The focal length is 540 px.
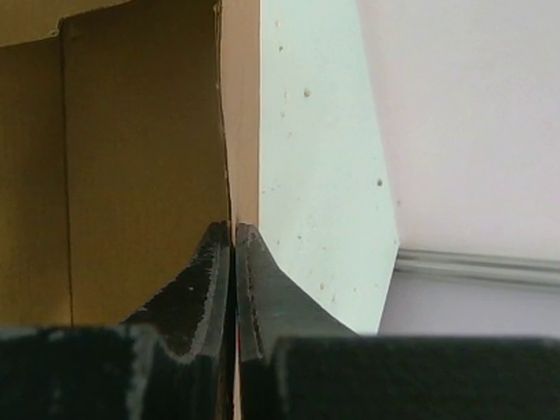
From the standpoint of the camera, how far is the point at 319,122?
48.3 cm

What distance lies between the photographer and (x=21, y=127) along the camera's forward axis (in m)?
0.193

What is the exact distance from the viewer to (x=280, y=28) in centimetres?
39.6

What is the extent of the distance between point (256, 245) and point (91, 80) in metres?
0.118

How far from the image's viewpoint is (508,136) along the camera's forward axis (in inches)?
24.21

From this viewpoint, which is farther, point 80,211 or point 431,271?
point 431,271

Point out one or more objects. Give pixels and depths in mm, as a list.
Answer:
- side wall (134, 116): 191 mm

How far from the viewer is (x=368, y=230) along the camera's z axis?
0.643 m

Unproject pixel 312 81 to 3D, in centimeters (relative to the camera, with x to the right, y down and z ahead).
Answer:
(2.7, -11.3, 46.1)

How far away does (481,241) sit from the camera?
745 mm

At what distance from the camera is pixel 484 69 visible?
567mm

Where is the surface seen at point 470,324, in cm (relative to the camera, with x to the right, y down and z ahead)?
(24.6, 14.8, 73.0)

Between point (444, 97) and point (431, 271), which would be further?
point (431, 271)

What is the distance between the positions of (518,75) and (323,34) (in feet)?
0.726

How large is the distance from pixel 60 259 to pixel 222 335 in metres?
0.158

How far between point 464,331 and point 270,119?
1.548ft

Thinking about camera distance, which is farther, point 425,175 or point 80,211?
point 425,175

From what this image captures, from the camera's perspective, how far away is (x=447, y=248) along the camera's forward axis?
777 mm
